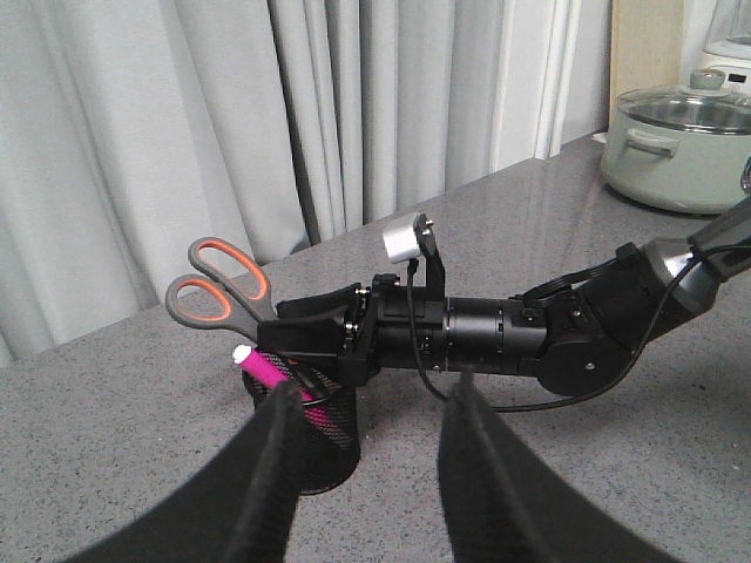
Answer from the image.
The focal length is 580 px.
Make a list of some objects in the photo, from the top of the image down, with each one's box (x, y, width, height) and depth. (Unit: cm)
1. white curtain: [0, 0, 502, 365]; 58.3 cm
2. wooden board: [610, 0, 74, 121]; 115.1 cm
3. pot with glass lid: [602, 69, 149, 144]; 80.4 cm
4. scissors with orange-gray handles: [165, 237, 112, 104]; 43.2 cm
5. black mesh pen holder: [242, 352, 118, 143]; 44.1 cm

